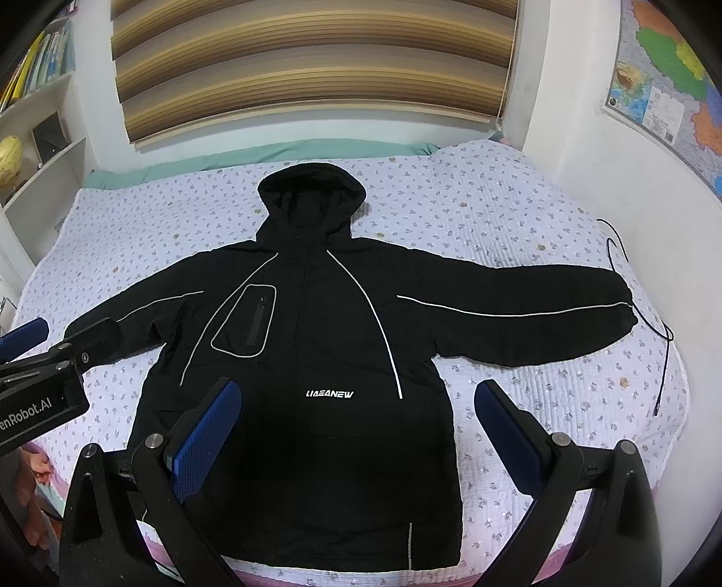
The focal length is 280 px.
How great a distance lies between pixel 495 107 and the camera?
70.1 cm

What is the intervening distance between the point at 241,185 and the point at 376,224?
1.537 ft

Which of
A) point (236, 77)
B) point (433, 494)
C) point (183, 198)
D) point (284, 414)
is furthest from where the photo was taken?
point (183, 198)

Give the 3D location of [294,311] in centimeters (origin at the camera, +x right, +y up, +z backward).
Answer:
(-12.7, -1.9, -52.5)

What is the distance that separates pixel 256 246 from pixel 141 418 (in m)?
0.455

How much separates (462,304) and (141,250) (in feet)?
2.823

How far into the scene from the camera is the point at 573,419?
1.054 feet

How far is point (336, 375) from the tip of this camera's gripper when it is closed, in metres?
0.329

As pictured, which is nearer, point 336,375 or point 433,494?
point 433,494

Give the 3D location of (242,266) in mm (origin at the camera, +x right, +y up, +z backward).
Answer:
(-266, 79, -585)

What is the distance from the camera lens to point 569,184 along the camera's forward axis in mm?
689

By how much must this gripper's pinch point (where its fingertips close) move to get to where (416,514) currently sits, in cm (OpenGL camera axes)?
(7.6, -25.5, -16.4)

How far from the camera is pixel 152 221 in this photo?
0.695 m

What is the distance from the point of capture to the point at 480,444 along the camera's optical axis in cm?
37.2

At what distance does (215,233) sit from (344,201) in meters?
0.365

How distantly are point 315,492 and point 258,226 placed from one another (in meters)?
0.638

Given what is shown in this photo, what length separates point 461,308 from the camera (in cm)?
50.6

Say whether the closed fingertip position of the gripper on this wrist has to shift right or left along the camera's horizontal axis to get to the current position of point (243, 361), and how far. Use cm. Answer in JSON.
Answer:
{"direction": "left", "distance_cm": 20.8}

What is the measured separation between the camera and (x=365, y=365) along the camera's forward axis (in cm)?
45.4

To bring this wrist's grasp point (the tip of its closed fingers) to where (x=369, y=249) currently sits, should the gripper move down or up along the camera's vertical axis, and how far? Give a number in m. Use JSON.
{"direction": "up", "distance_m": 0.149}

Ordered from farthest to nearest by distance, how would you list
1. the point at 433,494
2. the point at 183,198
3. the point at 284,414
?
the point at 183,198
the point at 284,414
the point at 433,494

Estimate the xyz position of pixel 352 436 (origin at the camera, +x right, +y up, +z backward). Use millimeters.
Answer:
(-11, -199, -375)

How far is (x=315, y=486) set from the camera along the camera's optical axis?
320 millimetres

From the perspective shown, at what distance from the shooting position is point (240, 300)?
0.537 metres

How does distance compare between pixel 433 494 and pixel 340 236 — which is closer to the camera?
pixel 433 494

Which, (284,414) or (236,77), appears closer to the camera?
(284,414)
